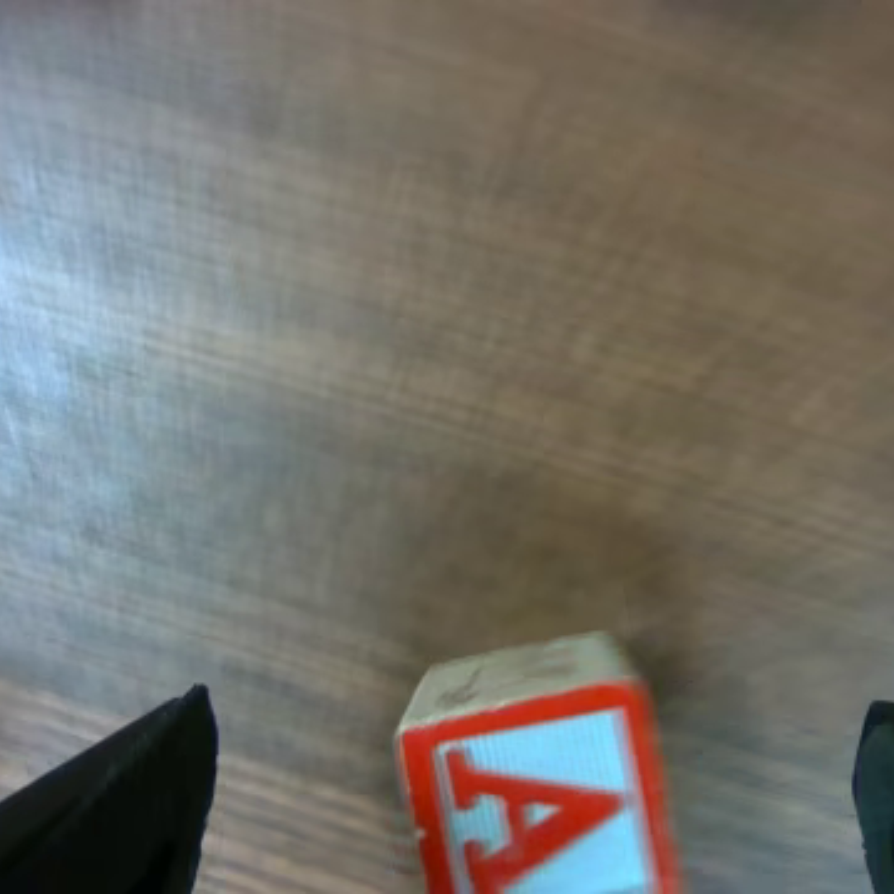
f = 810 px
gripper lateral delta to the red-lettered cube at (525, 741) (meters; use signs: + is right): -0.001
